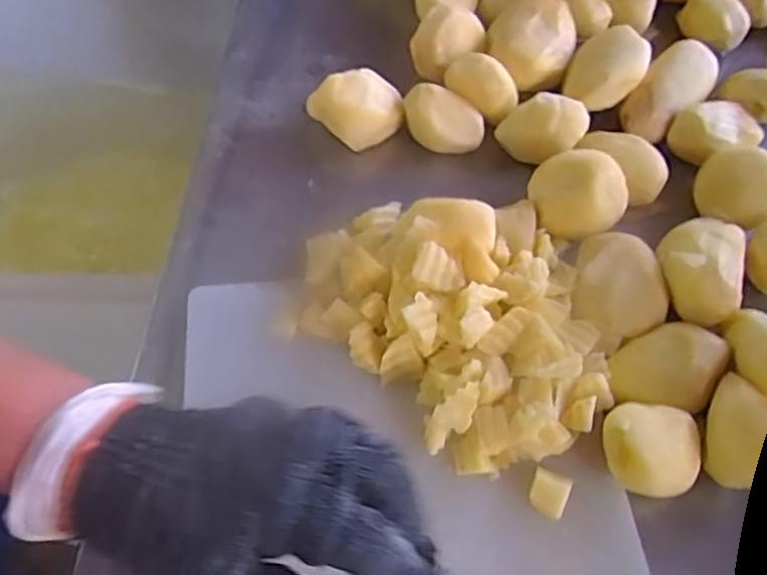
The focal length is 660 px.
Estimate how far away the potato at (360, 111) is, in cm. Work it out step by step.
Opposite edges: (324, 79), (392, 136)
Actual span ~ 6.9 cm
Span in the image = sqrt((392 - 324)**2 + (136 - 79)**2) = 89 px
Distance = focal length * actual span / span in the image = 660 * 6.9 / 89 = 51.2 cm
